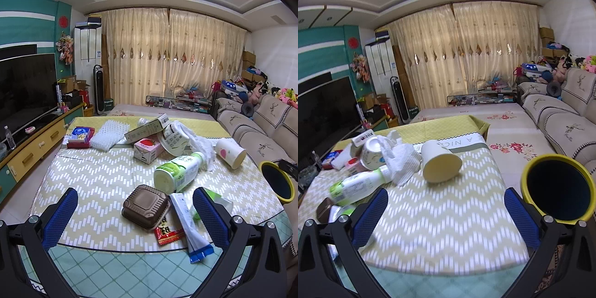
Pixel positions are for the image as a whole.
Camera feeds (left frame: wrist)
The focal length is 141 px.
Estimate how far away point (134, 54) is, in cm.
240.2
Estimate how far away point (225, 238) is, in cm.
5.3
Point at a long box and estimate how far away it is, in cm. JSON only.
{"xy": [146, 127], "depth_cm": 37.0}
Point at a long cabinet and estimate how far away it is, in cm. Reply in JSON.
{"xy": [27, 158], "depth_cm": 116.9}
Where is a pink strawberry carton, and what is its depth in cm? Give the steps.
Position in the image: (148, 147)
Edges: (137, 159), (154, 141)
Apparent size = √((154 - 137)² + (159 - 141)²) = 25 px
Actual size ≈ 6.5 cm
Distance from the camera = focal length · actual size / apparent size = 141 · 6.5 / 25 = 36.7 cm
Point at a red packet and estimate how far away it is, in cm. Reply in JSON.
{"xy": [168, 233], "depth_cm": 20.2}
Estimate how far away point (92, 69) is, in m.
2.24
